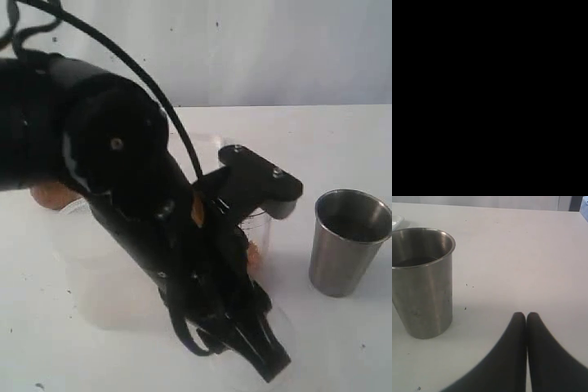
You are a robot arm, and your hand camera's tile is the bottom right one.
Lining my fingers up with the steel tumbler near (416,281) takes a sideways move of 110 millimetres left.
